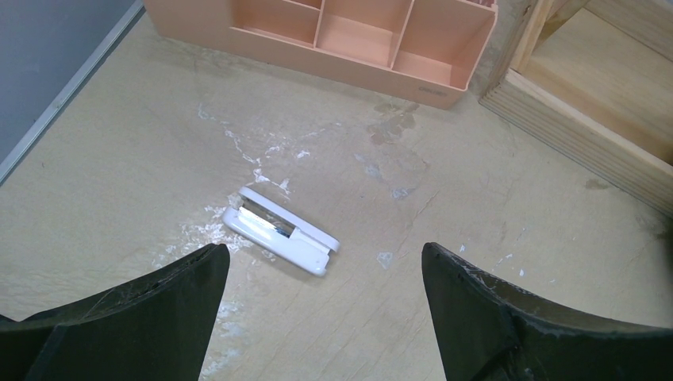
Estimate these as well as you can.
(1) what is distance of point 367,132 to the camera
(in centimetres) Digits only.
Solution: 36.7
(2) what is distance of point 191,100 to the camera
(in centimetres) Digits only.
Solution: 34.2
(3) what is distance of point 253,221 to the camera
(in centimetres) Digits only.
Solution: 29.8
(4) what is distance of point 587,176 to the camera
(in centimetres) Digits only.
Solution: 40.4
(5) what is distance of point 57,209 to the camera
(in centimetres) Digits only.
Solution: 29.8
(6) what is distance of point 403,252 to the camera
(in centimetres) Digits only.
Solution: 34.3
